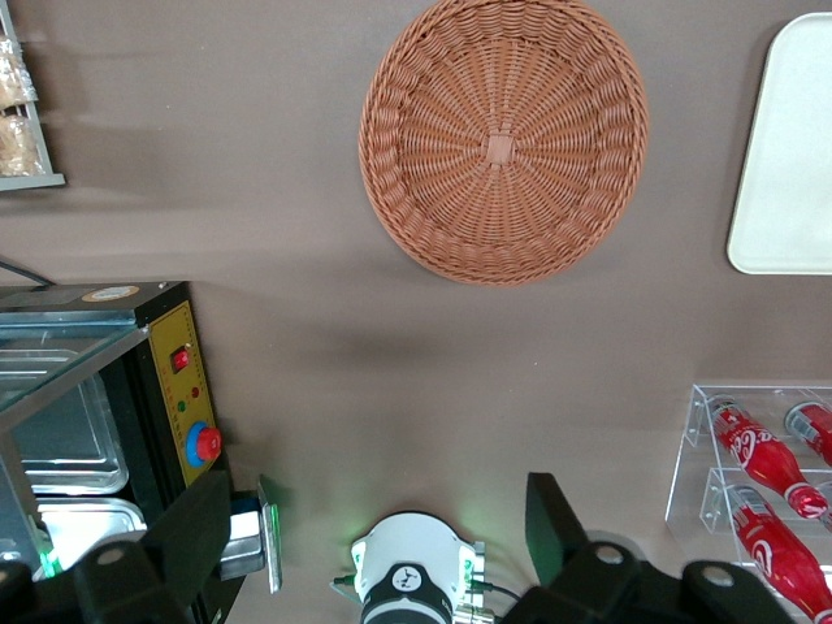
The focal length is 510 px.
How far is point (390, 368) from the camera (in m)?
0.671
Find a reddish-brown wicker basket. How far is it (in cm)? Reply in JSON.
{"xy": [503, 137], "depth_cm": 55.3}
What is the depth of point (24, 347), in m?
0.493
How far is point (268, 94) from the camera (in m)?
0.560
